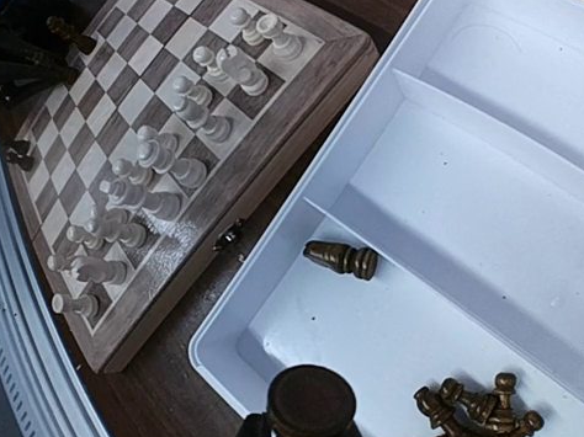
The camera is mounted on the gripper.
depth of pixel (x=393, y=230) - 21.3 cm
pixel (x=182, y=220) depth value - 24.9 cm
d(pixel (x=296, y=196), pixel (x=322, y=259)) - 3.6 cm
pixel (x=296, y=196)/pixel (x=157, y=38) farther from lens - pixel (x=157, y=38)
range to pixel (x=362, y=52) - 22.2 cm
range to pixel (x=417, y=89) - 20.0 cm
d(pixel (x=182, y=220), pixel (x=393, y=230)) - 12.5 cm
